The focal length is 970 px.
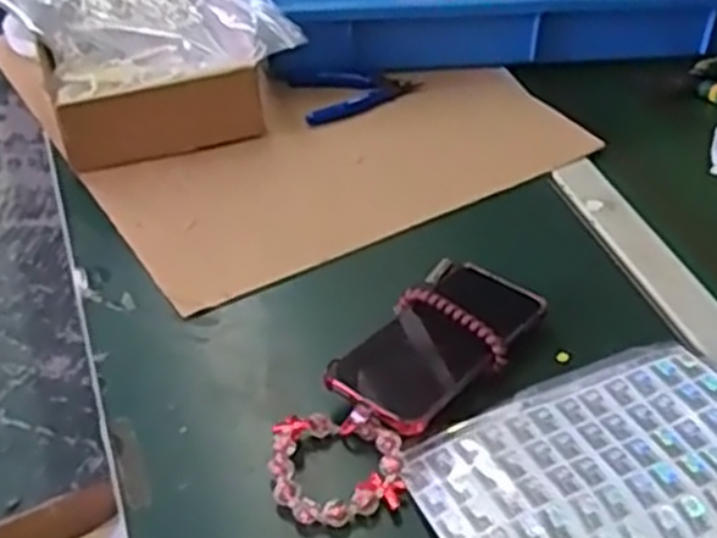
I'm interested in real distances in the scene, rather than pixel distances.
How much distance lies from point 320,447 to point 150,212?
306 millimetres

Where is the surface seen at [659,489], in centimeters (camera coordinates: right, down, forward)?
(17.7, 12.9, 54.8)

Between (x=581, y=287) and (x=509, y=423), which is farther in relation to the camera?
(x=581, y=287)

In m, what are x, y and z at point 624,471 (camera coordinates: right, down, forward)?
(0.161, 0.122, 0.565)

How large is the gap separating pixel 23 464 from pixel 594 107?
109.6cm

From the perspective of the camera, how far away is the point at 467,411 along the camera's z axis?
647 mm

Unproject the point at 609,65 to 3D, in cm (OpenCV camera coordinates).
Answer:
(26.3, -21.1, 101.3)

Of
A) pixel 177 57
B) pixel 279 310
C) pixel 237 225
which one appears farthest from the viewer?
pixel 177 57

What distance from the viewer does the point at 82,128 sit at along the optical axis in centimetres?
86.1

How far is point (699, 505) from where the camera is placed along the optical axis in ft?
1.761

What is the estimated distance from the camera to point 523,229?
796 millimetres

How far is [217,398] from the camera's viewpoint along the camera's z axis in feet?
2.183

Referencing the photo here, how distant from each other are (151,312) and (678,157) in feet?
1.794

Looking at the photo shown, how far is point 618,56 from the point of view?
1002mm

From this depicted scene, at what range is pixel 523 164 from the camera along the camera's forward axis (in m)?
0.862

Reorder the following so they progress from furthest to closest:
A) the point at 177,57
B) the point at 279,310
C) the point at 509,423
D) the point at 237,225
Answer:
the point at 177,57 > the point at 237,225 > the point at 279,310 > the point at 509,423

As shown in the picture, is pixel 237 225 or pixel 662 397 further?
pixel 237 225

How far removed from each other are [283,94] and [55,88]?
21.5 centimetres

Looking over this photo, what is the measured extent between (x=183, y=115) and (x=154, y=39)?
111 millimetres

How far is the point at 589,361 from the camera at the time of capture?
0.670m

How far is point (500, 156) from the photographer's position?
34.23 inches

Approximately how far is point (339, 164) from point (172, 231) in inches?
6.32

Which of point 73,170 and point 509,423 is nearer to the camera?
point 509,423
